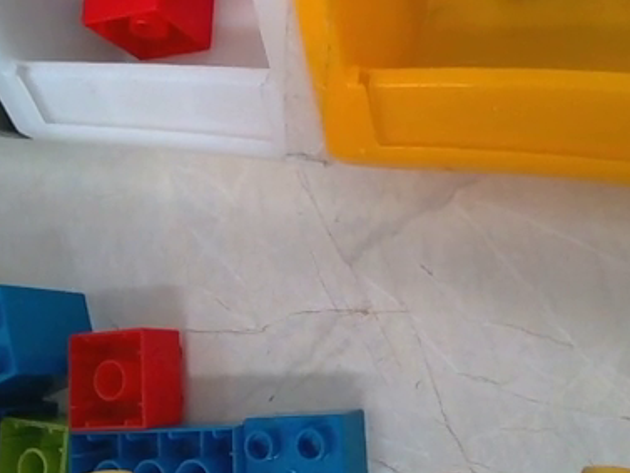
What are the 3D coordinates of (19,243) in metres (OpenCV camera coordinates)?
(-0.120, 0.003, 0.272)

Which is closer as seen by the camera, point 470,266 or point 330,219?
point 470,266

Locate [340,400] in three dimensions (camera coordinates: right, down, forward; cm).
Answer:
(0.8, 5.1, 20.3)

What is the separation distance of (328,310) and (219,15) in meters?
0.117

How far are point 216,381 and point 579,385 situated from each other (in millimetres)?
116

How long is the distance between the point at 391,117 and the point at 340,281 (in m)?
0.063

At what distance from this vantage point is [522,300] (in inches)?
7.28

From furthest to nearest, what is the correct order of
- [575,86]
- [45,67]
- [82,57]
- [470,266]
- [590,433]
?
[82,57]
[45,67]
[470,266]
[590,433]
[575,86]

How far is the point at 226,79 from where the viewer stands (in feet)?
0.607

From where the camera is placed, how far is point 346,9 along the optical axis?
158 mm

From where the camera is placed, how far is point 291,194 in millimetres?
222

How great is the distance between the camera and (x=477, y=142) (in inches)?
6.34

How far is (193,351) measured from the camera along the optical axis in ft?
0.751

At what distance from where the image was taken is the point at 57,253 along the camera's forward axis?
263 mm

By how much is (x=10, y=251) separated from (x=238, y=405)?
124mm

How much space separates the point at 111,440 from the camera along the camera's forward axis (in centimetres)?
21.4

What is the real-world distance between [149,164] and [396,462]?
0.140 meters

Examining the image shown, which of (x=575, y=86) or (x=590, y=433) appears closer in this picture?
(x=575, y=86)

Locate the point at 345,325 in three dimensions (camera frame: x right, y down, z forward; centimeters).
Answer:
(1.0, 2.8, 20.7)

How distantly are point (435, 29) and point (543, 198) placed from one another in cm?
6.3

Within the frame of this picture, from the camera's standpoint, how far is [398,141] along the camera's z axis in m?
0.170

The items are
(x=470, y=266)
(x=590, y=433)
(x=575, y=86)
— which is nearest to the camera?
(x=575, y=86)
